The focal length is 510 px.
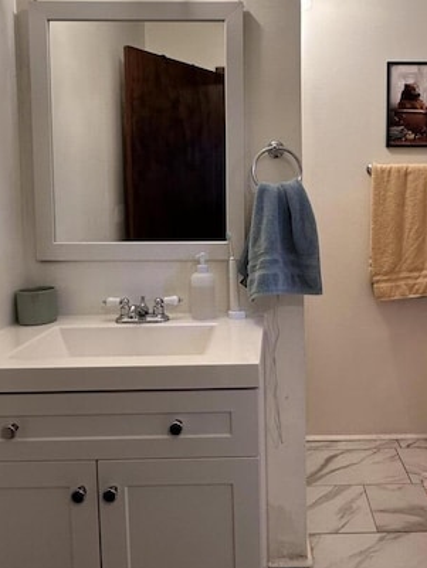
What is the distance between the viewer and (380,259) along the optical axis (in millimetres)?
2253

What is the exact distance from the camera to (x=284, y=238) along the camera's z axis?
1531mm

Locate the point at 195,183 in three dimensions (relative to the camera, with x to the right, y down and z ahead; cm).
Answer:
(-5, -33, 161)

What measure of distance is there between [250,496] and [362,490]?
1.09 meters

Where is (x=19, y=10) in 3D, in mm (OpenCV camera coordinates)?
(-583, -842, 1573)

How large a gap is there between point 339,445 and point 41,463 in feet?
5.26

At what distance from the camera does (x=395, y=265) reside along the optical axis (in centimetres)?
225

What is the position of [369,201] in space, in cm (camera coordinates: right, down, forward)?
(74, -39, 229)

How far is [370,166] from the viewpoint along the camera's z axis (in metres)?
2.23

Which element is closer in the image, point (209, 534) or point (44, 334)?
point (209, 534)

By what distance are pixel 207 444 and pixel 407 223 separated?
4.88ft

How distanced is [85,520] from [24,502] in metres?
0.14

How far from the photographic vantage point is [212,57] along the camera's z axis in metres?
1.52

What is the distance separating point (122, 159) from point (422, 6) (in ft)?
5.17

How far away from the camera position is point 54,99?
1611mm

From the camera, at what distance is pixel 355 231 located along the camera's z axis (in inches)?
91.7

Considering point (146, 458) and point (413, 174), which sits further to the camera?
point (413, 174)

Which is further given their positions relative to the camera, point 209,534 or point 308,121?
point 308,121

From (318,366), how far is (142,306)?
117 cm

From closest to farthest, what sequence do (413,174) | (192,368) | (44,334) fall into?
(192,368) < (44,334) < (413,174)

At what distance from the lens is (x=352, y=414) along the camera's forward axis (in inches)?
97.4

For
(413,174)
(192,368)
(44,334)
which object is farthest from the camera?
(413,174)

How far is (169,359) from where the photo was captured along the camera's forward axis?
3.97ft
